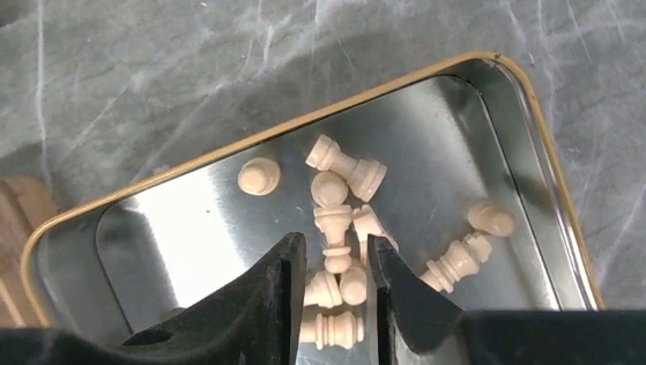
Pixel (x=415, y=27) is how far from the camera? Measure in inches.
It's about 8.6 inches away.
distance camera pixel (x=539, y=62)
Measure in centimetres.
Close to 21.8 centimetres.
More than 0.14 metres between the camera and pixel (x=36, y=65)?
Yes.
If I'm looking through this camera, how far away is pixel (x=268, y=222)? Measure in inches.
Its depth is about 8.7 inches.
